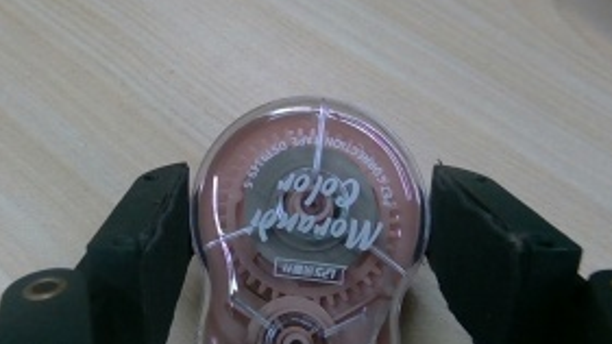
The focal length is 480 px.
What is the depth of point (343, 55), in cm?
14.7
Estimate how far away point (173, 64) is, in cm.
14.5
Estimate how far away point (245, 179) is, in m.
0.09
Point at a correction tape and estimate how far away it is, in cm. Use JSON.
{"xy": [310, 205], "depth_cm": 8.2}
